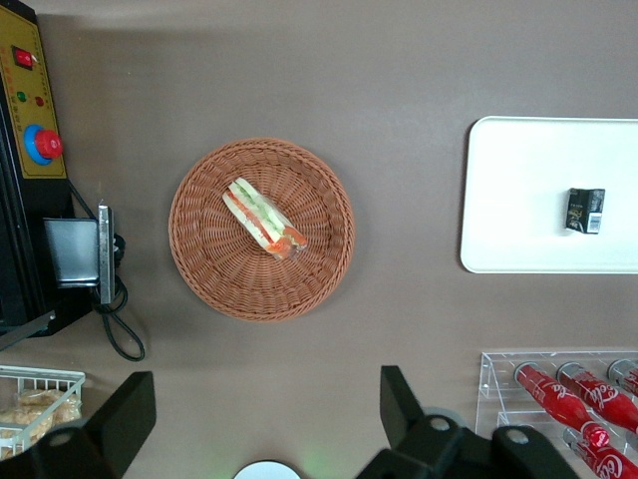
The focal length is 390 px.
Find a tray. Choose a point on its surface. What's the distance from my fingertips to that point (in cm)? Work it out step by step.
Where the fingertips would meet: at (293, 368), depth ~ 16.3 cm
Tray: at (527, 189), depth ~ 66.1 cm
Ahead = object depth - fingertip depth = 66.1 - 16.3 = 49.8 cm
Right of the fingertips ~ 36.6 cm
Down from the fingertips ~ -14.8 cm
Distance = sqrt(ahead**2 + right**2 + down**2) = sqrt(49.8**2 + 36.6**2 + (-14.8)**2) = 63.6 cm
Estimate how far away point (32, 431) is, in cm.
60.7
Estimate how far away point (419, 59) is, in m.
0.629
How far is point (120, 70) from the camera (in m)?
0.623
